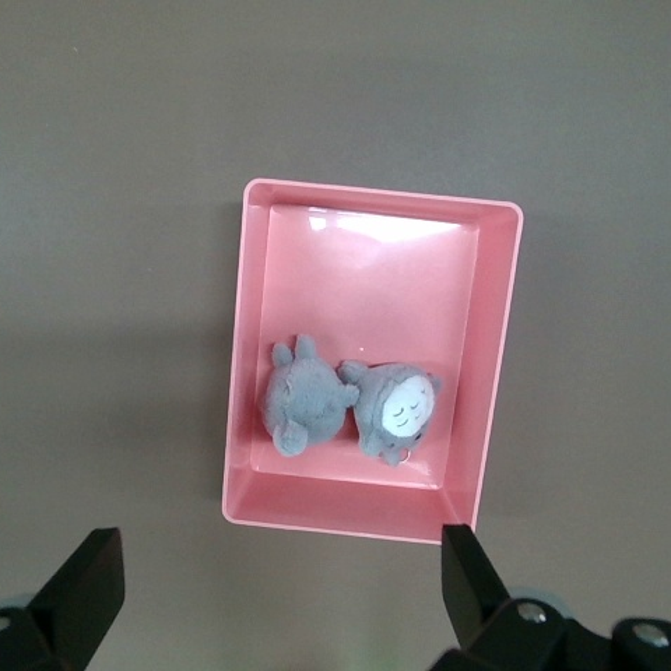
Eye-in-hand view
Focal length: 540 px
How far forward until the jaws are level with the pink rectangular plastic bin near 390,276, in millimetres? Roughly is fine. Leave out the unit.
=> 418
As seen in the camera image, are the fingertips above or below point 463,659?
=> above
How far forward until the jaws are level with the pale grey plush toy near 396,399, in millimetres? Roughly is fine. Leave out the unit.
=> 355
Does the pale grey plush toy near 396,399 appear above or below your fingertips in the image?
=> above
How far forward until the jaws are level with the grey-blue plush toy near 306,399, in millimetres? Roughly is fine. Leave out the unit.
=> 361
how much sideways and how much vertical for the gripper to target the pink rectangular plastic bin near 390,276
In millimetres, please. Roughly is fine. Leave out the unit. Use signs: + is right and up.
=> 91, 77
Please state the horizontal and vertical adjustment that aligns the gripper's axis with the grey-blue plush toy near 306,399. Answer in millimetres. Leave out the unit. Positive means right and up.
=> 3, -42
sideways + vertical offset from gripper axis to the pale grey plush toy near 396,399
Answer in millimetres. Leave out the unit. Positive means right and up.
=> 90, -41
